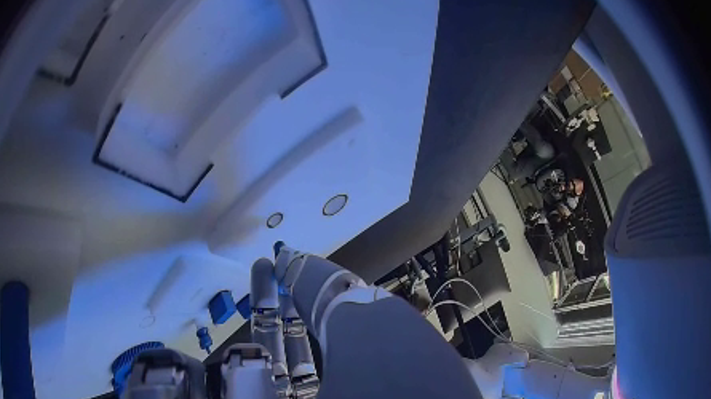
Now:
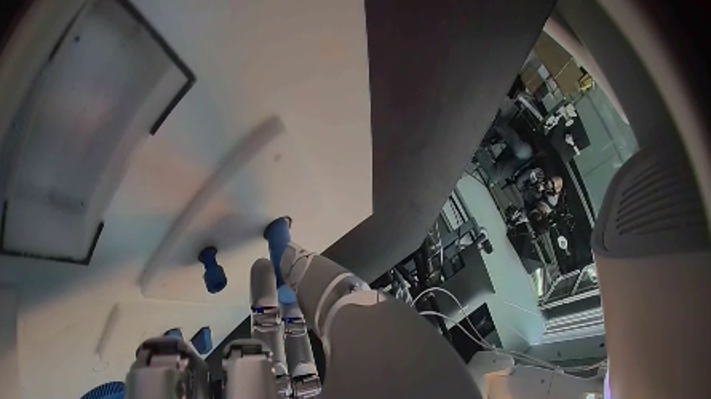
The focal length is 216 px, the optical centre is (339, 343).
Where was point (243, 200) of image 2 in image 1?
[317, 173]
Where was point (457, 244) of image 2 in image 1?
[475, 240]
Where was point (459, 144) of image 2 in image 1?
[488, 144]
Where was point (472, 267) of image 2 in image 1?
[489, 263]
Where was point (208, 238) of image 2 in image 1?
[279, 204]
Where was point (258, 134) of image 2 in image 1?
[341, 119]
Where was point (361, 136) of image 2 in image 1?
[414, 132]
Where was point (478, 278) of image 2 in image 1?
[495, 275]
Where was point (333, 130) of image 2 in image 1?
[394, 124]
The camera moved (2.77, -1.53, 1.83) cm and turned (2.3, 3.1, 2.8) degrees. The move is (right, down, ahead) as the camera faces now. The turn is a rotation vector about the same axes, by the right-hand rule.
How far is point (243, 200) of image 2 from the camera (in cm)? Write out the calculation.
In image 1: (317, 173)
Lens distortion: too large to triangulate
Depth ≈ 10.0 cm
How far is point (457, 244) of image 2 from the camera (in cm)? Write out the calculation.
In image 1: (475, 240)
Lens distortion: too large to triangulate
Depth ≈ 136.8 cm
